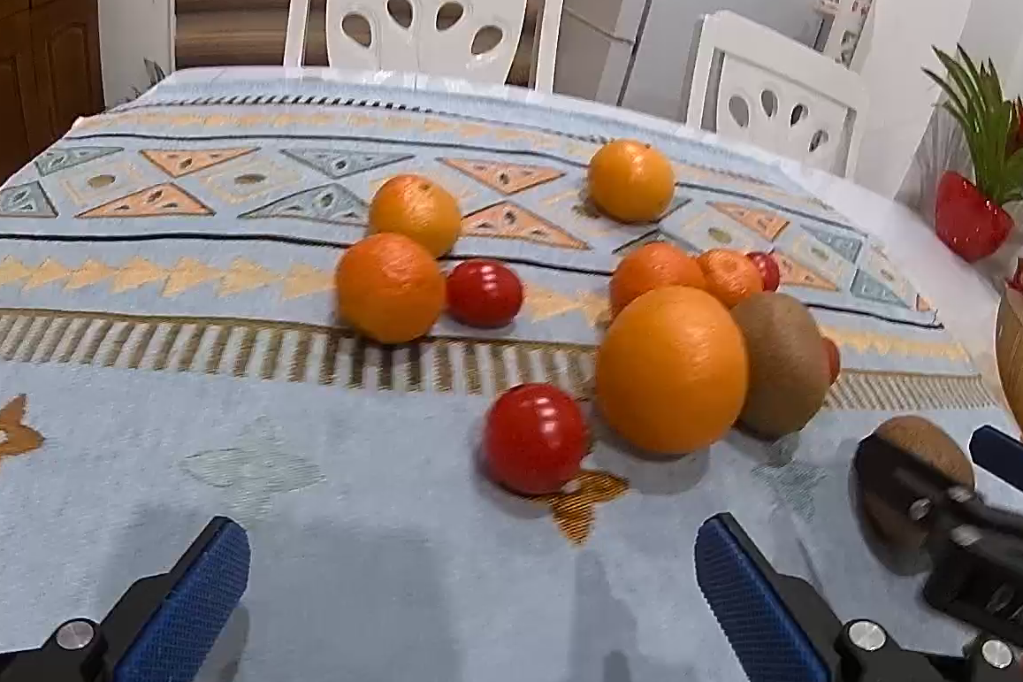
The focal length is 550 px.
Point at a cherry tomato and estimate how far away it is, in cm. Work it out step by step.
Location: (534, 434)
Opposite edges: (534, 384), (534, 494)
Apparent size = 494 - 384 = 110 px
Physical size ≈ 3.3 cm
Distance = focal length * physical size / apparent size = 550 * 3.3 / 110 = 16.5 cm
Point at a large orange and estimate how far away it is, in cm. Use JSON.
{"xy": [671, 363], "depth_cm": 16.2}
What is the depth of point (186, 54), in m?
1.467
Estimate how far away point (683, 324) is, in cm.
16.6
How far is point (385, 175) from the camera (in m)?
0.309
